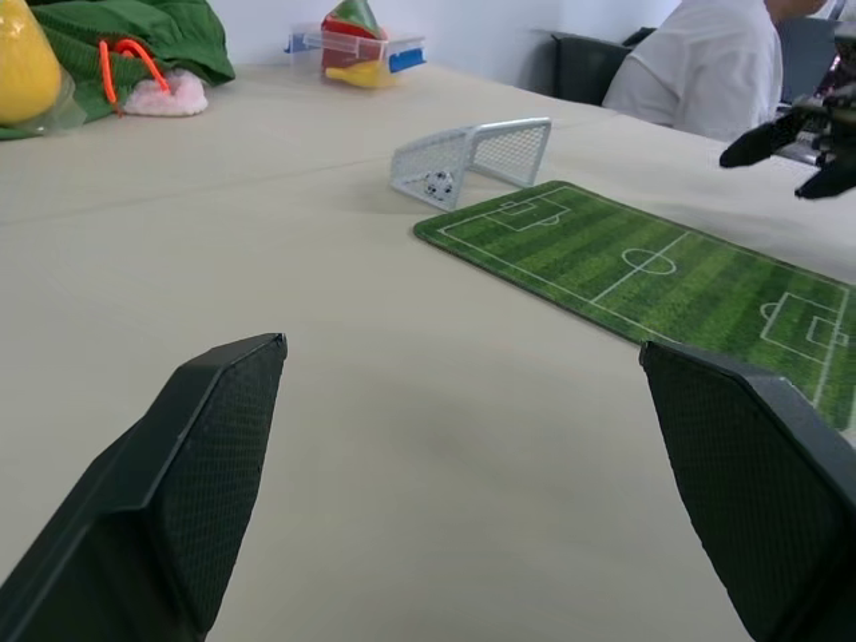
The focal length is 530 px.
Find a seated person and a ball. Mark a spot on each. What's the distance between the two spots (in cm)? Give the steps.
Seated person: pixel (704, 67), depth: about 107.7 cm
Ball: pixel (434, 189), depth: about 35.7 cm
Difference in the image plane: about 71.8 cm
Depth difference = 107.7 - 35.7 = 72.0 cm
Straight-line distance = sqrt(difference in the image plane^2 + depth difference^2) = sqrt(71.8^2 + 72.0^2) = 101.7 cm
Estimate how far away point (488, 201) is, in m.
0.379
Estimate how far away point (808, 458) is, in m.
0.061
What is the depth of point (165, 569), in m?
0.059
